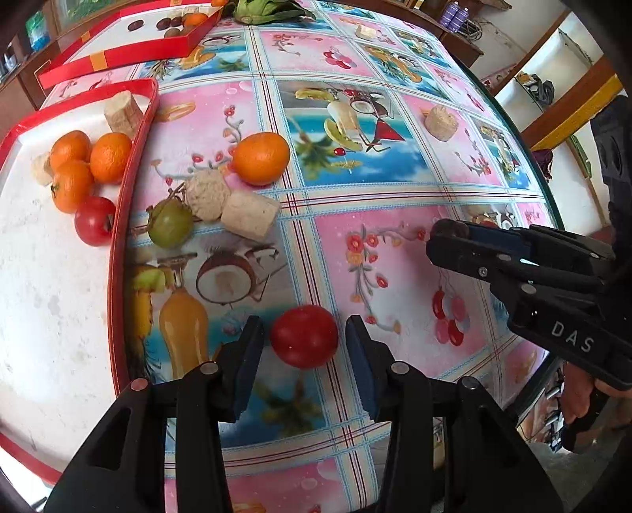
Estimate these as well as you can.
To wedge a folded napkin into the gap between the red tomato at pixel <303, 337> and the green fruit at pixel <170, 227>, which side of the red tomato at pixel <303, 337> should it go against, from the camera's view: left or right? left
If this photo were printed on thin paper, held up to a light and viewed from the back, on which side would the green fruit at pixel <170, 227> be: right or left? right
